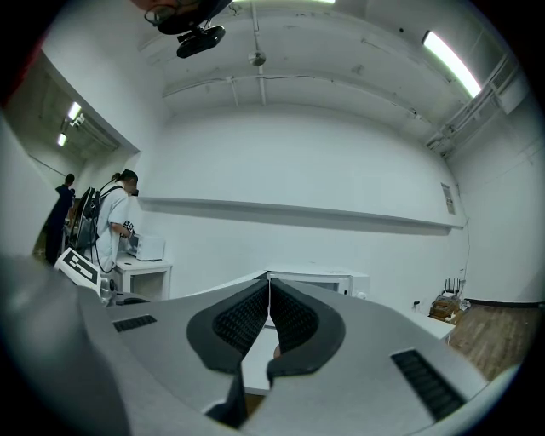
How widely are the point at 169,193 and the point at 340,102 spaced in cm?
250.4

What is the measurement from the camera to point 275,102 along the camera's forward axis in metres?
1.505

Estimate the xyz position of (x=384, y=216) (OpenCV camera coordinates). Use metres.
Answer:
(1.182, 0.019, 1.095)

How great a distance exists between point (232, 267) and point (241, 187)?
762 millimetres

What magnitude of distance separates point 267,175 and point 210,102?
5.409 feet

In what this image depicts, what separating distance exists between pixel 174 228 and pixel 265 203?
1076 mm

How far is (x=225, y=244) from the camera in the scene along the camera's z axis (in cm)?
118.9

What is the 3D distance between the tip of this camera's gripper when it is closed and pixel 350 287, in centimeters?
48.0

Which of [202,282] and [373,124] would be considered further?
[373,124]

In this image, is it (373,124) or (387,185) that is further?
(373,124)

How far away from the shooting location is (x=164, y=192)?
1.215m

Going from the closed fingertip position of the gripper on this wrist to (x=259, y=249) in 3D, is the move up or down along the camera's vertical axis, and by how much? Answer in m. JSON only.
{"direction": "down", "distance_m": 0.274}

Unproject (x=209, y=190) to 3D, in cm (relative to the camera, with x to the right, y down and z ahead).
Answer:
(-62.3, -24.4, 118.8)

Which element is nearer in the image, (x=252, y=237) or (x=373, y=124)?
(x=252, y=237)

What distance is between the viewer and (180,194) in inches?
46.99

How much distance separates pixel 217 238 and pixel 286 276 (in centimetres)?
96.9

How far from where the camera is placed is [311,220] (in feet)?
3.980

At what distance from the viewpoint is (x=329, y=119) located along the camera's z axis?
1398 mm

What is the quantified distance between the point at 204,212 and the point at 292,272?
1.164m

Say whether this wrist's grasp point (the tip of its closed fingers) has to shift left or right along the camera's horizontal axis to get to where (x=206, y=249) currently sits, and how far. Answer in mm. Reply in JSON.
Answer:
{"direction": "left", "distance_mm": 648}

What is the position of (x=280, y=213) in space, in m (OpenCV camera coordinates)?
(0.084, -0.016, 1.243)

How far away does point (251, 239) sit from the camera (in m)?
1.193

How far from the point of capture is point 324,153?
1250mm

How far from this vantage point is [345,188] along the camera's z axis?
113.9 cm

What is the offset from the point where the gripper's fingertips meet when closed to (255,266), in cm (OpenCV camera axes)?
(-14.1, 42.8, 102.5)
